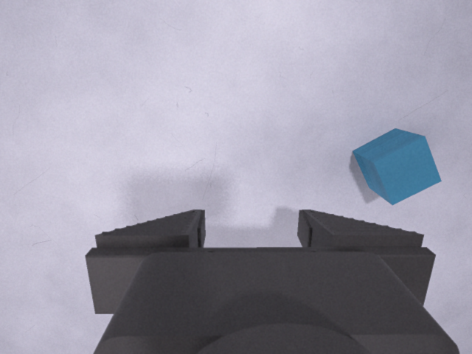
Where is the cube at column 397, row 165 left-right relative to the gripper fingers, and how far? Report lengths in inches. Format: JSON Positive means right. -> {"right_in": 3}
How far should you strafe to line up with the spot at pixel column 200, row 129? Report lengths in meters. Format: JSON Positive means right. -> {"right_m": -0.03}
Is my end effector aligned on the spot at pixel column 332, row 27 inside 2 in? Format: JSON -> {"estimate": false}
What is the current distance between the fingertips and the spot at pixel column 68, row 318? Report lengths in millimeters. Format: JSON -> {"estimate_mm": 171}
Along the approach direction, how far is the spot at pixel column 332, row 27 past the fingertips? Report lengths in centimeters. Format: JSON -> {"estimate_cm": 4}
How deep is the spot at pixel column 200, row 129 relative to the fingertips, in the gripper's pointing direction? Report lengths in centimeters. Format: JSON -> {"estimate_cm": 4}
